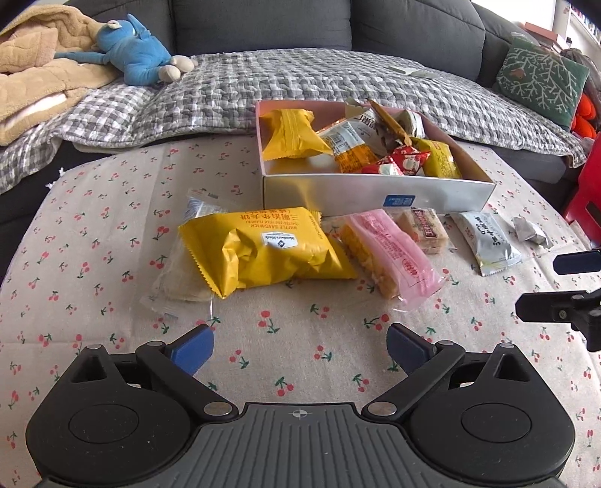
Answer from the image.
**Question:** What's the range from the camera to the point at (x=393, y=333)? No need to be exact.
**Answer:** 0.12 meters

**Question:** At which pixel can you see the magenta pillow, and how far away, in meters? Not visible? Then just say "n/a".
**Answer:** n/a

**Question:** i need the depth for the pink-lined box near (x=376, y=192)
No need to be exact. Not visible? Then just say "n/a".
**Answer:** 0.23 meters

**Question:** Find the depth of the blue plush toy. No need to be exact. Not visible? Then just say "n/a".
**Answer:** 0.43 meters

**Question:** Give a pixel on a pink bar, and its distance along the optical axis in meters. Not visible? Then just say "n/a".
**Answer:** (x=391, y=252), 0.19 meters

